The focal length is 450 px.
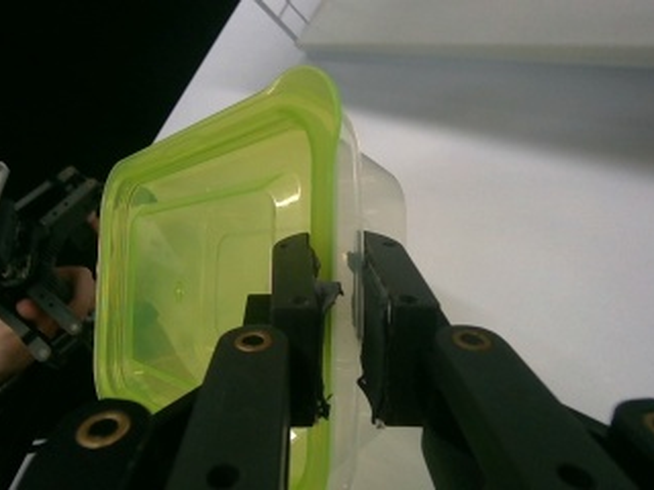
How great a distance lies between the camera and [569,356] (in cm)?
16.2

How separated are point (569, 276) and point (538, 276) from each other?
11 millimetres

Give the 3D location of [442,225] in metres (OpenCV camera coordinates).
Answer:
(0.055, -0.009, 0.216)

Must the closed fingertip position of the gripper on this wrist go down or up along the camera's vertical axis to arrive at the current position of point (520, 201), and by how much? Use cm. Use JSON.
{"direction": "up", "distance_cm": 2.5}

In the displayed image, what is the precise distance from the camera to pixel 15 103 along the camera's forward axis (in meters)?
0.93

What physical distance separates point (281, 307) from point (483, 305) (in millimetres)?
134

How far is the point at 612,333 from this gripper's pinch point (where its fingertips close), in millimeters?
108

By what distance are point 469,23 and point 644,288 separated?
0.510 ft

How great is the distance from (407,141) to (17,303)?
0.880 feet

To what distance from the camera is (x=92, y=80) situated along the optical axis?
0.99m

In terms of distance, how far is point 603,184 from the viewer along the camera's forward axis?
0.583 ft

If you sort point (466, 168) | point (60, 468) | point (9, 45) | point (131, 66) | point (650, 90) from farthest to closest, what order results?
point (131, 66) > point (9, 45) > point (466, 168) > point (650, 90) > point (60, 468)

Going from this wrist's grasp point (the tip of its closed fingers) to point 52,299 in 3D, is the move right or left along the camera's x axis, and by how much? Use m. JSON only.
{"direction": "left", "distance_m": 0.181}

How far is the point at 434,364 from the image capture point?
72mm

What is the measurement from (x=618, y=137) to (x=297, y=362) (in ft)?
0.56

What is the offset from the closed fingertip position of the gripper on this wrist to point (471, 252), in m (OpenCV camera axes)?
(0.063, -0.003, 0.089)

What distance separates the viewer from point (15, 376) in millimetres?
349

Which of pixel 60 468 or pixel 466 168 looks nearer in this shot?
pixel 60 468

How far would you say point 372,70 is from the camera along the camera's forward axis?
297mm

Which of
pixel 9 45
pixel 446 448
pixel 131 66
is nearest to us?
pixel 446 448

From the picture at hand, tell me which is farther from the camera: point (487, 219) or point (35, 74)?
point (35, 74)

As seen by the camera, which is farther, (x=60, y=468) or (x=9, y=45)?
(x=9, y=45)

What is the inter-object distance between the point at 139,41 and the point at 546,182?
3.474ft

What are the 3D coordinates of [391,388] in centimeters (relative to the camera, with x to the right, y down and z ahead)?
(1.1, 2.5, 8.0)

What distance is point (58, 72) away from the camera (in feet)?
3.11

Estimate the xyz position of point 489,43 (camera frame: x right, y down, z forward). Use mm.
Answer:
(79, -98, 221)

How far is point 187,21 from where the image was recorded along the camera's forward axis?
3.323ft
